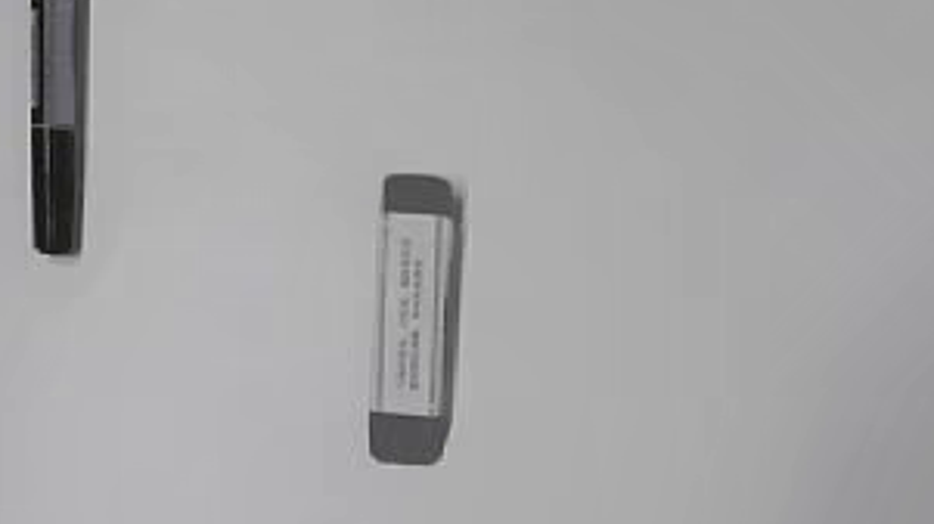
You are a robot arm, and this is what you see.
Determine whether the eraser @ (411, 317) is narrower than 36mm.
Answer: Yep.
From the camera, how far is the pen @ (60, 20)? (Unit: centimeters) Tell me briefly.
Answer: The distance between the lens and the pen @ (60, 20) is 33.9cm.
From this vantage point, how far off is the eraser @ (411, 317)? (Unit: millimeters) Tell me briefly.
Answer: From the lens, the eraser @ (411, 317) is about 340mm away.
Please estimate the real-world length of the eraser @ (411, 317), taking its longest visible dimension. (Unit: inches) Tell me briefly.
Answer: At full length, the eraser @ (411, 317) measures close to 2.6in.
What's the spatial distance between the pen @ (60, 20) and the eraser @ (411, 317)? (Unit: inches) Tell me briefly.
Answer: Taking depth into account, the pen @ (60, 20) and the eraser @ (411, 317) are 4.0in apart.
